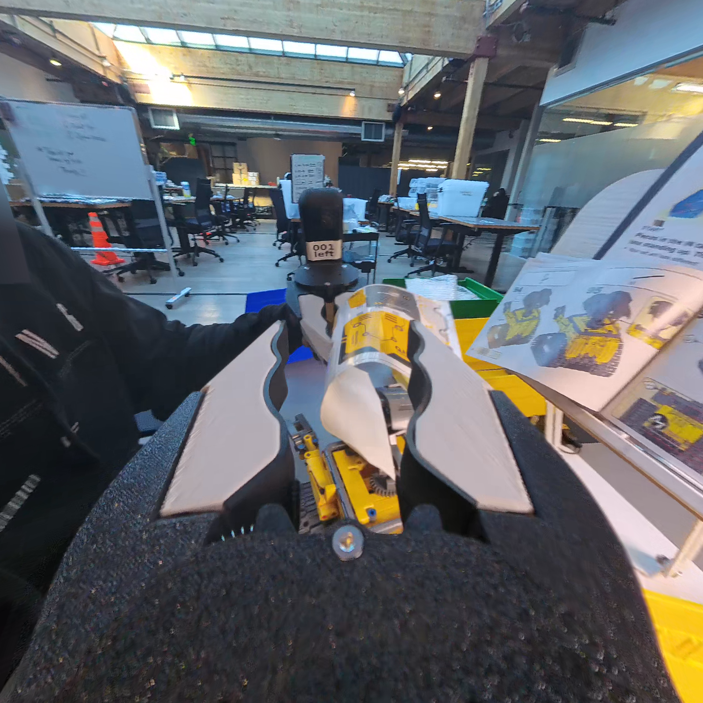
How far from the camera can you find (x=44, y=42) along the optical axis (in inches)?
166.78

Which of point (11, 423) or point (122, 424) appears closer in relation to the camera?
point (11, 423)

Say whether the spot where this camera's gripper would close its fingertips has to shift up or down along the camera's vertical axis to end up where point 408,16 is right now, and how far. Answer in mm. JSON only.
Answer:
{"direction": "up", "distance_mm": 4589}

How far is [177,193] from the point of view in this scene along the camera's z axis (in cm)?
455.2

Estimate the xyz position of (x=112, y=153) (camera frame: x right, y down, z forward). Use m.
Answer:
(-1.843, -1.524, 2.271)

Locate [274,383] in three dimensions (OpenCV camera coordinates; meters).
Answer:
(-0.025, 0.010, 0.097)

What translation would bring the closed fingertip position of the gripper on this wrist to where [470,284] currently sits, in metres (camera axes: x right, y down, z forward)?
(0.368, -0.192, 0.759)

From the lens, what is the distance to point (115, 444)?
356 millimetres

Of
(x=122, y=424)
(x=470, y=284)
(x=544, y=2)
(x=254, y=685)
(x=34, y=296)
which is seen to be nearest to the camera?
(x=254, y=685)

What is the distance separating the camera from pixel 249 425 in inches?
3.10

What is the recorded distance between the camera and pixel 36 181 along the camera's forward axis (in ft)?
7.606

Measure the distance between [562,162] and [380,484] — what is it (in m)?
6.294

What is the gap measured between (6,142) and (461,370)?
21.279 feet

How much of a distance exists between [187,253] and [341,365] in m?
5.255

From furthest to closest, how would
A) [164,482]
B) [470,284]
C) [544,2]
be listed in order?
[544,2] > [470,284] > [164,482]

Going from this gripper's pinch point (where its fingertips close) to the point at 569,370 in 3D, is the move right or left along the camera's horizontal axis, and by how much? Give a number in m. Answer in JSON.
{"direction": "right", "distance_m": 0.186}

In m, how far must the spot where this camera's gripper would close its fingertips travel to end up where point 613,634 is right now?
0.128

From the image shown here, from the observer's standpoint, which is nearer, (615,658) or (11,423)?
(615,658)

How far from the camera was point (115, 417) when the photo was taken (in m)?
0.364

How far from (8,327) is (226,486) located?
1.199ft

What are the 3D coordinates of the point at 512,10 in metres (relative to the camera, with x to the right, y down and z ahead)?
(2.054, -4.367, 3.773)

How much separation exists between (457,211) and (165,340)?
4.411 m

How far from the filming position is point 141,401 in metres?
0.424

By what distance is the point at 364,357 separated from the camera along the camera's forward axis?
187 mm

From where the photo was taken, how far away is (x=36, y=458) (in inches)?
10.57

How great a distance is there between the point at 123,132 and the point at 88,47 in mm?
4866

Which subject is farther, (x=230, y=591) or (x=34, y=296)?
(x=34, y=296)
